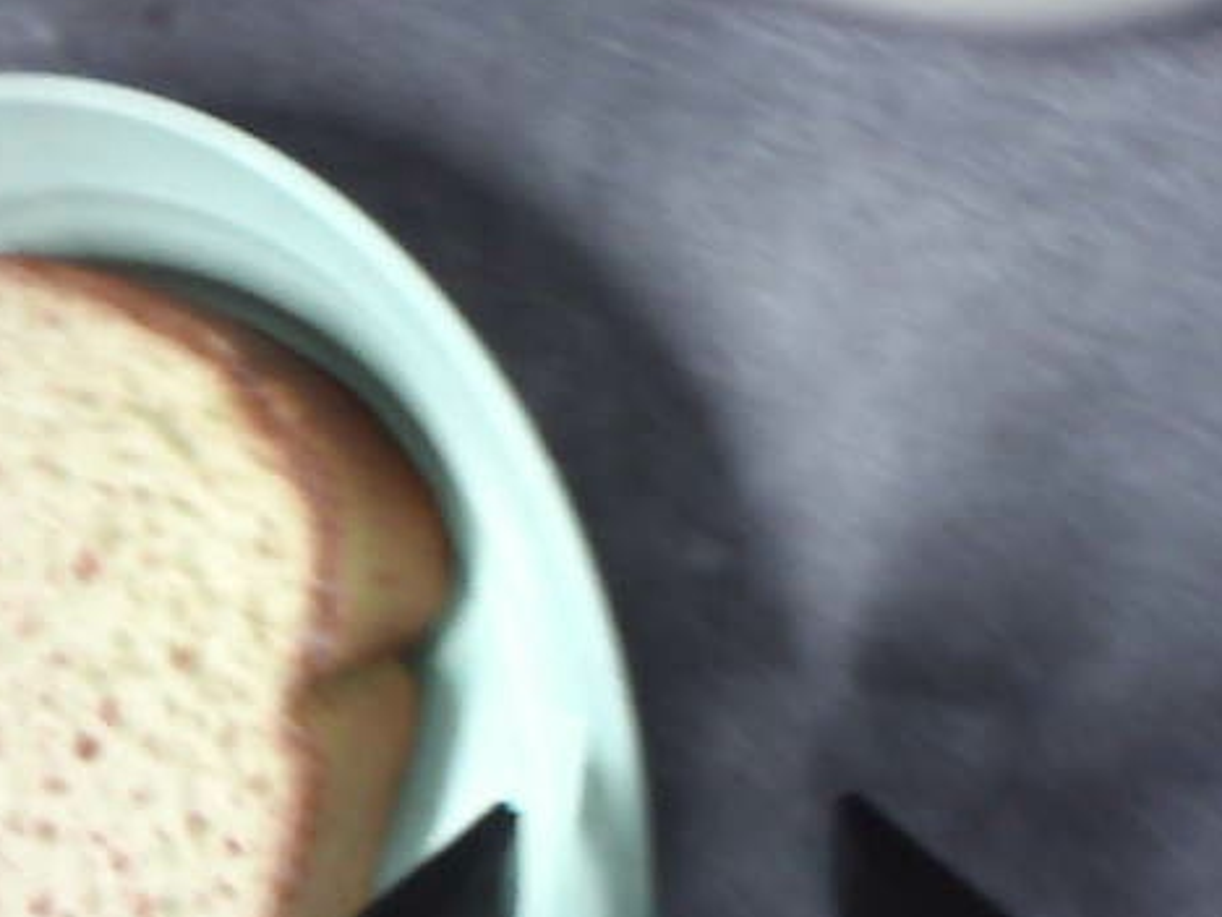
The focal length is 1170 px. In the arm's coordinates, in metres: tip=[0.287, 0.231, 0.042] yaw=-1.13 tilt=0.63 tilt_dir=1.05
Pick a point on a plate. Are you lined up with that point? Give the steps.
Plate: pixel (560, 691)
Going straight down, the gripper lands at: (724, 826)
Offset right in the picture ≈ -0.016 m
Offset up in the picture ≈ 0.015 m
Picture right, in the arm's axes = (cos(yaw), sin(yaw)) = (cos(-1.13), sin(-1.13)) = (0.427, -0.904)
Picture up, in the arm's axes = (-sin(yaw), cos(yaw)) = (0.904, 0.427)
Move = offset right × picture right + offset up × picture up = -0.016 × (0.427, -0.904) + 0.015 × (0.904, 0.427) = (0.007, 0.021) m
Goal = tip + move = (0.287, 0.231) + (0.007, 0.021) = (0.294, 0.252) m
Distance to move = √(0.007² + 0.021²) = 0.022 m
Lined up (within 0.02 m)? 0.022 ≥ 0.02, so no
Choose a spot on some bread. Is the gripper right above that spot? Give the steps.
Bread: pixel (53, 691)
Going straight down, the gripper lands at: (724, 826)
Offset right in the picture ≈ -0.076 m
Offset up in the picture ≈ 0.015 m
Picture right, in the arm's axes = (cos(yaw), sin(yaw)) = (cos(-1.13), sin(-1.13)) = (0.427, -0.904)
Picture up, in the arm's axes = (-sin(yaw), cos(yaw)) = (0.904, 0.427)
Move = offset right × picture right + offset up × picture up = -0.076 × (0.427, -0.904) + 0.015 × (0.904, 0.427) = (-0.019, 0.075) m
Goal = tip + move = (0.287, 0.231) + (-0.019, 0.075) = (0.268, 0.306) m
Distance to move = √((-0.019)² + 0.075²) = 0.077 m
Lined up (within 0.02 m)? 0.077 ≥ 0.02, so no
